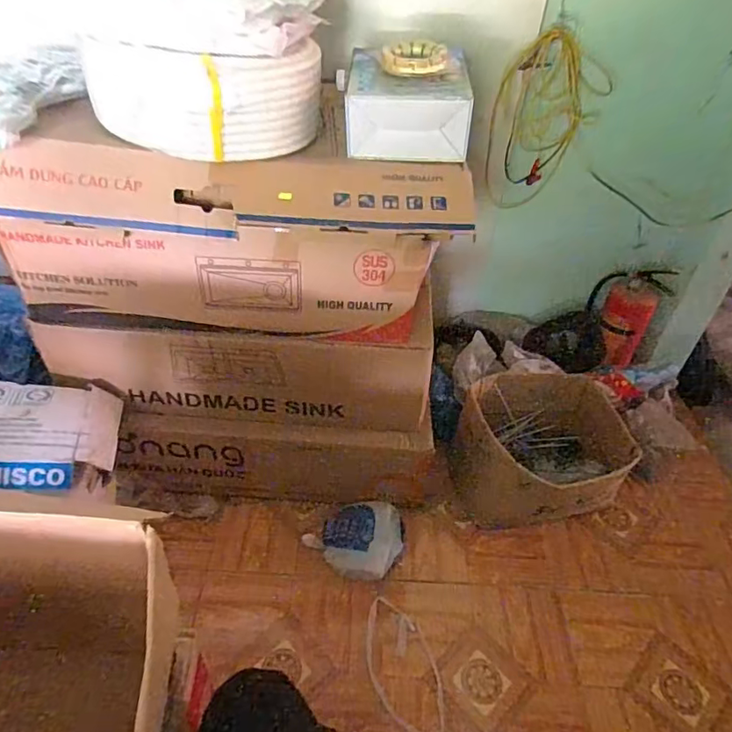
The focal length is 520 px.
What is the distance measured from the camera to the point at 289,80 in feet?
2.85

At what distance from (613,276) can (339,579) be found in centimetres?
117.8

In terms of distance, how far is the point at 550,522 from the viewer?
121.5 centimetres

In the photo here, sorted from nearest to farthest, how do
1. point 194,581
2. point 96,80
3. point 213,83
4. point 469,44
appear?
point 213,83 < point 96,80 < point 194,581 < point 469,44

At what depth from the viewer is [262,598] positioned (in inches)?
44.37

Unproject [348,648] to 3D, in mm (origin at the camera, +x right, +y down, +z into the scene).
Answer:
(-37, 575, 1066)

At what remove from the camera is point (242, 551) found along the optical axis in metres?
1.24

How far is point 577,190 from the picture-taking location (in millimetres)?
1485

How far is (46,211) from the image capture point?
35.07 inches

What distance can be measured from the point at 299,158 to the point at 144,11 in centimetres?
30.4

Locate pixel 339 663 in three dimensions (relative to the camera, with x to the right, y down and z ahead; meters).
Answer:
(-0.053, 0.592, 1.042)

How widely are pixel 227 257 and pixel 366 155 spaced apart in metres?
0.32

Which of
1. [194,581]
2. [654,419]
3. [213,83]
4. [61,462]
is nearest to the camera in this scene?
[213,83]

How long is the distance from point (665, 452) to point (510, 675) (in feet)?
2.64

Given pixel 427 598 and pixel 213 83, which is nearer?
pixel 213 83

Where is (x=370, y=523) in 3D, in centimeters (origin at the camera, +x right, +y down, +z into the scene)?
(1.1, 37.2, 123.6)

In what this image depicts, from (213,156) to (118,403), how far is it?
1.959 feet

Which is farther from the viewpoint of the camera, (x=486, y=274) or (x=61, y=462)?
(x=486, y=274)

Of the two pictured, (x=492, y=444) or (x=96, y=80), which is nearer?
(x=96, y=80)

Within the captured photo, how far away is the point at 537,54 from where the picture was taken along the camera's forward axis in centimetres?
119.9

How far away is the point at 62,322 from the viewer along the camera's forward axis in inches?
42.61

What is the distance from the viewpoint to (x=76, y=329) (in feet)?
3.64

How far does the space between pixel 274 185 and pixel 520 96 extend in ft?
2.38
